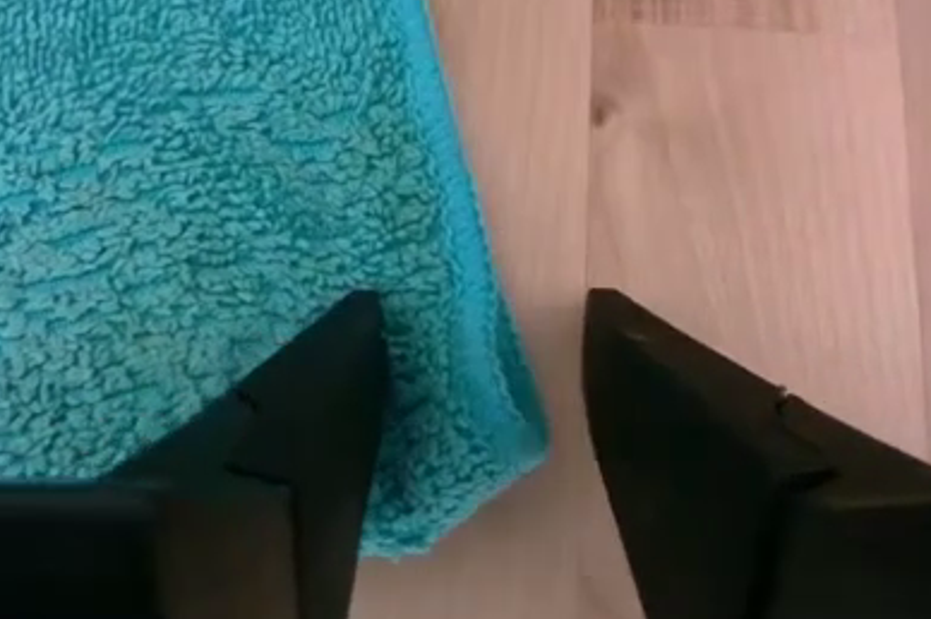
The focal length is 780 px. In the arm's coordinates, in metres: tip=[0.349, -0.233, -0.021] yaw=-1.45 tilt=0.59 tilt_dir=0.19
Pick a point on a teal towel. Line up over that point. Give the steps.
Teal towel: at (46, 140)
Where the gripper would land: (479, 344)
Offset right in the picture ≈ -0.056 m
Offset up in the picture ≈ 0.026 m
Picture right, in the arm's axes = (cos(yaw), sin(yaw)) = (cos(-1.45), sin(-1.45)) = (0.121, -0.993)
Picture up, in the arm's axes = (-sin(yaw), cos(yaw)) = (0.993, 0.121)
Move = offset right × picture right + offset up × picture up = -0.056 × (0.121, -0.993) + 0.026 × (0.993, 0.121) = (0.019, 0.059) m
Goal = tip + move = (0.349, -0.233) + (0.019, 0.059) = (0.368, -0.174) m
Distance to move = √(0.019² + 0.059²) = 0.062 m
Lined up to begin with (within 0.02 m)? 0.062 ≥ 0.02, so no
